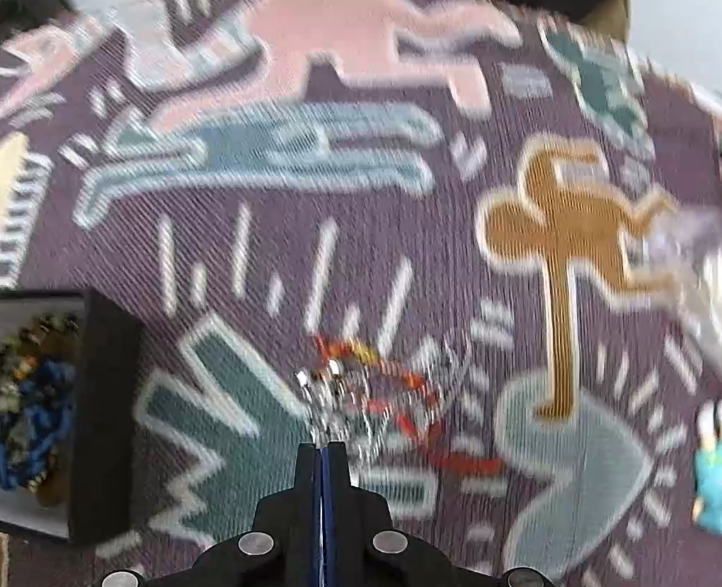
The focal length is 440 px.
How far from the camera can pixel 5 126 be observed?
26.6cm

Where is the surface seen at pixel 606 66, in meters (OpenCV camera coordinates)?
(0.216, -0.203, 0.299)

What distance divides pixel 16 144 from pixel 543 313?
1.324ft

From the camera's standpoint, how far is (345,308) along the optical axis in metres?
0.23

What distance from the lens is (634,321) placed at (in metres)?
0.23

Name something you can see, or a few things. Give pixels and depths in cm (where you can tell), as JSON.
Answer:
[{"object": "silvery-and-red tangled chain jewellery", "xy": [368, 389]}, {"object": "purple patterned woven cloth", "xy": [240, 198], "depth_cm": 24.5}]

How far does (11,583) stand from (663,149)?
1.851 ft

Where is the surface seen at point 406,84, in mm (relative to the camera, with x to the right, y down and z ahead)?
(35, -148, 283)

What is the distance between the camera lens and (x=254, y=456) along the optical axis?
197 mm

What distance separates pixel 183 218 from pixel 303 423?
136mm

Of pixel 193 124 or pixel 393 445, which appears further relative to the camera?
pixel 193 124

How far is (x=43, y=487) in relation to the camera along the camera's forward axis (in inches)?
6.24

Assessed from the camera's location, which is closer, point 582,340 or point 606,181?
point 582,340

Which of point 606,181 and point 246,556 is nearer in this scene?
point 246,556

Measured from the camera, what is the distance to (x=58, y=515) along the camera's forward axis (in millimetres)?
159

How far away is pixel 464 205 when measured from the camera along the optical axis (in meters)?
0.25

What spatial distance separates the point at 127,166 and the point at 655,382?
14.29 inches

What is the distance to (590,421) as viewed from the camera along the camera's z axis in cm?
21.2
